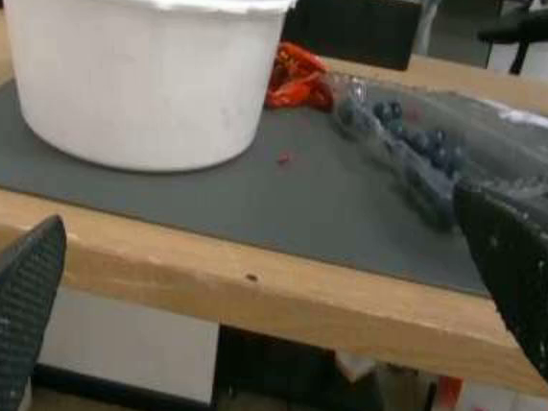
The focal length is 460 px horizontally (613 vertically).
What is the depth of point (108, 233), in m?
0.254
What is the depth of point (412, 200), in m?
0.341
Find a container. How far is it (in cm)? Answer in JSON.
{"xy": [142, 47], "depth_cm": 26.8}
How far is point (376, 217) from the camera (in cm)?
31.1
